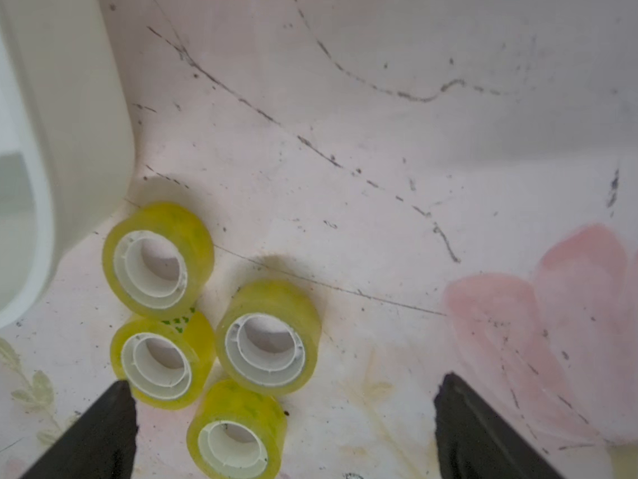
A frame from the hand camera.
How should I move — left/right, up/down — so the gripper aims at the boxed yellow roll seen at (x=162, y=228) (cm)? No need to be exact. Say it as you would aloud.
left by five centimetres, up by zero centimetres
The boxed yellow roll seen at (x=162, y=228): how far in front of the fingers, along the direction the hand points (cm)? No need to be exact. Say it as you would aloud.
seven centimetres
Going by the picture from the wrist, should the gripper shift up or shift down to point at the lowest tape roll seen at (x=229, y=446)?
down
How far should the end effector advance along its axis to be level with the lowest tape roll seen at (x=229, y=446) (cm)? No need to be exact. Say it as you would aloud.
six centimetres
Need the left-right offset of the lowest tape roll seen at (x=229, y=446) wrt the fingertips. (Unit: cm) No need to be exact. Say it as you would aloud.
left by three centimetres
